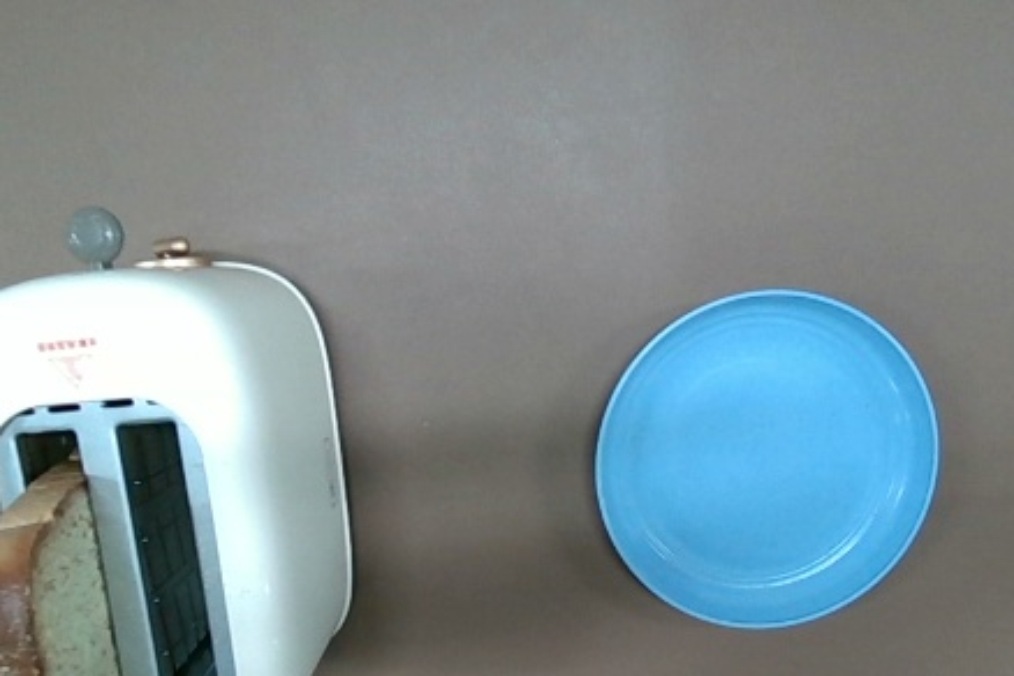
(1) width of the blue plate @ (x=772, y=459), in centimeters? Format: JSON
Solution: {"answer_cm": 19.8}
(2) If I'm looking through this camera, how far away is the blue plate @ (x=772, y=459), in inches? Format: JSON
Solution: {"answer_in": 21.0}
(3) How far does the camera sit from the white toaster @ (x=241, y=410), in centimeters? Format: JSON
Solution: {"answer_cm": 36.9}
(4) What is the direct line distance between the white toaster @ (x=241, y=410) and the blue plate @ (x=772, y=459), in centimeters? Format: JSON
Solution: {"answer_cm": 31.0}
